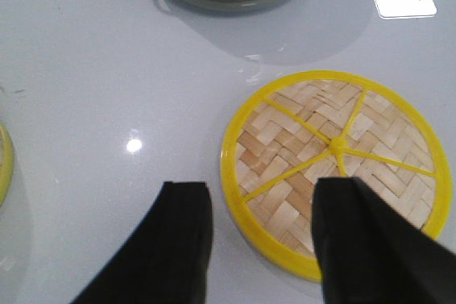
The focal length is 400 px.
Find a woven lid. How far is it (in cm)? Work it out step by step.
Pixel: (314, 126)
Edges: (228, 205), (431, 131)
Size in pixels = sqrt((431 - 228)^2 + (205 - 131)^2) = 216 px
Real size: about 22.1 cm
Depth = focal length * real size / size in pixels = 400 * 22.1 / 216 = 40.9 cm
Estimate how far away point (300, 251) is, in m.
0.340
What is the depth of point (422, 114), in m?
0.446
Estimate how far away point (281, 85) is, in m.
0.438
